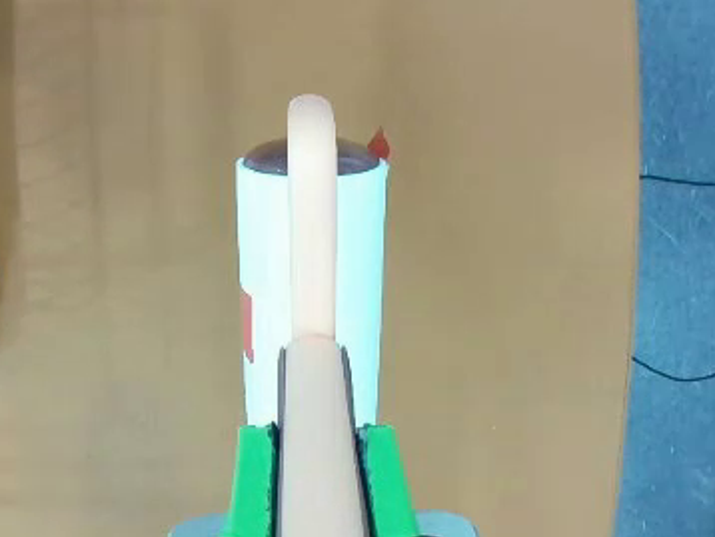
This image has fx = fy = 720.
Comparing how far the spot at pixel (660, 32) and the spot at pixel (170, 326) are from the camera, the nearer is the spot at pixel (170, 326).
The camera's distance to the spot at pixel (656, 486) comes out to one hundred twenty-five centimetres.
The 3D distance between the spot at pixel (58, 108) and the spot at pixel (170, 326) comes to fifteen centimetres.
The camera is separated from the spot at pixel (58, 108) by forty-one centimetres.
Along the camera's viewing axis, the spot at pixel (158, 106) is forty-one centimetres out.
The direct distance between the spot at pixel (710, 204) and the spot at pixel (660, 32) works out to thirty-one centimetres.
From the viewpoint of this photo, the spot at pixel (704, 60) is one hundred thirteen centimetres away.
